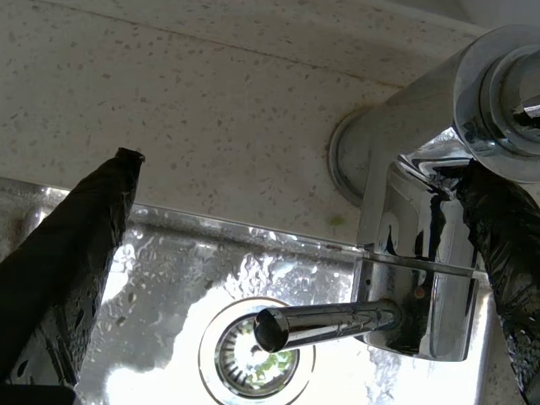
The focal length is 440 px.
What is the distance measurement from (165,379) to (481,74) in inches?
15.88

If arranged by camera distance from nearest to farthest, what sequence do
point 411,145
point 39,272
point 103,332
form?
point 39,272, point 411,145, point 103,332

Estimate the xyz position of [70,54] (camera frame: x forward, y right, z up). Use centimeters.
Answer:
(22.7, -10.5, 7.7)

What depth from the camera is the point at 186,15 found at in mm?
215

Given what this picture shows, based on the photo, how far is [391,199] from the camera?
0.17 metres

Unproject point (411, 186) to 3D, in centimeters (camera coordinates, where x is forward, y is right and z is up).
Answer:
(16.8, 5.4, 0.6)

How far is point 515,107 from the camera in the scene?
12.7cm

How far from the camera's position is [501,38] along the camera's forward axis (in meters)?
0.14

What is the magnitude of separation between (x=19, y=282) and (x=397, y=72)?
215mm

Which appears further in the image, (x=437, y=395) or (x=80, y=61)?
(x=437, y=395)

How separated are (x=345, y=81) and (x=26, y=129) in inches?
6.80

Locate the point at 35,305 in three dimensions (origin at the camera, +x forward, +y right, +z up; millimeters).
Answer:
(71, -39, -17)

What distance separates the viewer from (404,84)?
0.819ft

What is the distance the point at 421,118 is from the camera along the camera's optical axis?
15.3 cm

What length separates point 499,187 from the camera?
0.13 metres

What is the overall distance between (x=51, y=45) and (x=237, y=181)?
0.12 metres

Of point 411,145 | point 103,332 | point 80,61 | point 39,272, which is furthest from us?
point 103,332

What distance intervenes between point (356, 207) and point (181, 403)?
0.998ft

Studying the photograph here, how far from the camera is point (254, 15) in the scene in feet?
0.68

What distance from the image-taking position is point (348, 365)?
1.486 feet

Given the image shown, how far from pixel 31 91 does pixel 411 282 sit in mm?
205

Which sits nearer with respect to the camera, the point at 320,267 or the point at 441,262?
the point at 441,262

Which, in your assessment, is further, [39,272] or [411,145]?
[411,145]
